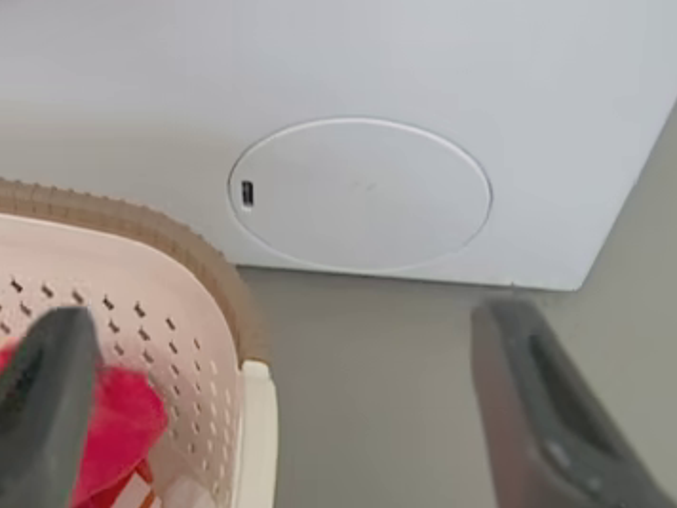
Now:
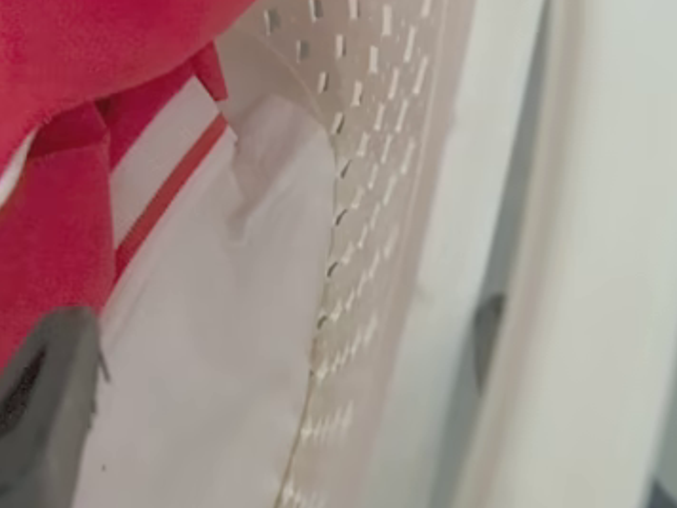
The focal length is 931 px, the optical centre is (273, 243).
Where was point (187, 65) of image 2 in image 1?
[133, 471]
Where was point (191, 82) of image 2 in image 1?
[135, 478]
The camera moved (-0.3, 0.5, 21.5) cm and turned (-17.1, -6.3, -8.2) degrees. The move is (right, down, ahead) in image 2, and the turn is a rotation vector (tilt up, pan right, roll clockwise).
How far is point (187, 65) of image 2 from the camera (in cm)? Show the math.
Match in image 1: (133, 471)
Lens distortion: small
Corrected for the turn = (133, 471) rotated by (17.1, 6.3, 8.2) degrees = (229, 174)
Parallax in y = 174 − 65 = 109 px
Pixels from centre = 174 − 243 = -69 px
Depth = (focal length × move down − pixels from centre × move ahead) / parallax = (931 × 0.5 − (-69) × 21.5) / 109 = (465.5 − (-1483.5)) / 109 = 1949 / 109 = 17.9 cm
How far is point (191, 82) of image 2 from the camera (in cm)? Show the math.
Match in image 1: (135, 478)
Lens distortion: small
Corrected for the turn = (135, 478) rotated by (17.1, 6.3, 8.2) degrees = (230, 181)
Parallax in y = 181 − 82 = 99 px
Pixels from centre = 181 − 243 = -62 px
Depth = (focal length × move down − pixels from centre × move ahead) / parallax = (931 × 0.5 − (-62) × 21.5) / 99 = (465.5 − (-1333)) / 99 = 1798.5 / 99 = 18.2 cm
